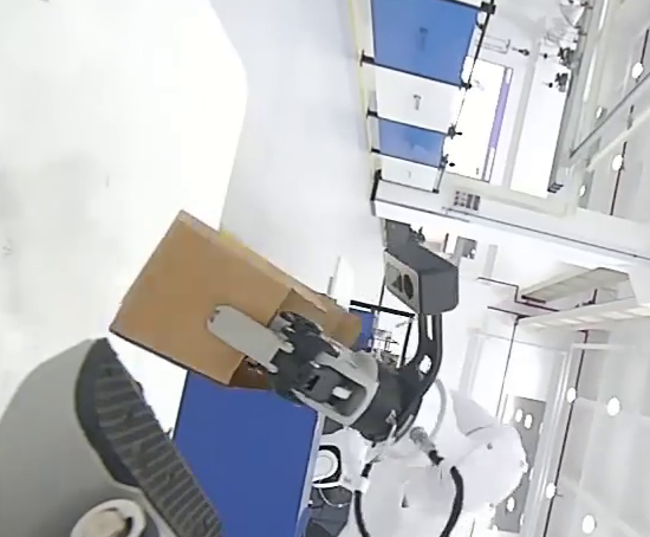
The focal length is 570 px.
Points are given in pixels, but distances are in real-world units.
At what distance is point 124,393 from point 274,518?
1.377 metres

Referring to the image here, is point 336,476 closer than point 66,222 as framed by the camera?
No

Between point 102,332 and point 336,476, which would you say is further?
point 336,476

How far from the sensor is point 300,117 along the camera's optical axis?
409.2 cm

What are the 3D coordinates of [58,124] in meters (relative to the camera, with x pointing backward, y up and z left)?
(-0.485, 0.103, 0.191)

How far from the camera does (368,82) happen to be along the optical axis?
233.13 inches

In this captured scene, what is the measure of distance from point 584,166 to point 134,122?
26.563 ft

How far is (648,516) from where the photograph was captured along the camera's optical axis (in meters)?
5.958

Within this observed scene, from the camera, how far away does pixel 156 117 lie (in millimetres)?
632

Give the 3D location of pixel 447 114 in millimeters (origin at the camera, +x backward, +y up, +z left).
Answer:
(-6049, 1622, -1270)

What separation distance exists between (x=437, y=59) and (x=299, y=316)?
535.5 cm

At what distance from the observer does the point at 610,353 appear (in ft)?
25.645

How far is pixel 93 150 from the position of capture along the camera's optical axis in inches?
21.05

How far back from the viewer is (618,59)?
7.565m

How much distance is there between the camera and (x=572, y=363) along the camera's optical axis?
8197mm

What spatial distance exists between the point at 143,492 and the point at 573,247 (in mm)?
7619

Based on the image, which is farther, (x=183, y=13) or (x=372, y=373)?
(x=183, y=13)

